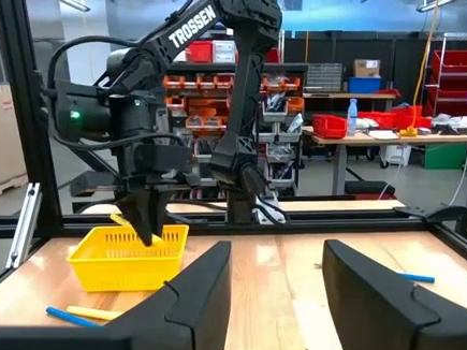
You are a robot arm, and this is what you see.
**Question:** Determine if the blue pen located at x=54, y=311 is positioned left of the end effector. Answer yes or no.
**Answer:** Yes

**Question:** Tell me how much farther the gripper must advance to line up with the yellow basket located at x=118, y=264. In centimetres, please. No need to be exact.
**Answer:** The fingertips would draw even with the yellow basket after a forward move of 30 cm.

**Question:** Before approaching the yellow pencil located at x=83, y=311, how far must I move horizontally and vertically to be lined up (centimetres)? No need to be exact.
**Answer:** You point straight at the yellow pencil located at x=83, y=311 after moving 21 cm to the left and 23 cm down.

**Question:** What's the left-right separation from the fingertips to the yellow basket (centimetres)? No need to be exact.
**Answer:** In the left-right direction, the yellow basket is displaced from the claw by 18 cm to the left.

**Question:** What's the approach distance from the fingertips to the blue pen located at x=54, y=311 (centimetres)? No need to be exact.
**Answer:** Counting only the direction the gripper points, the blue pen located at x=54, y=311 is ahead of the jaw tips by 25 cm.

**Question:** How much distance separates the camera from the yellow pencil located at x=83, y=311 (centimetres)? No need to be exact.
**Answer:** From the lens, the yellow pencil located at x=83, y=311 is about 43 cm away.

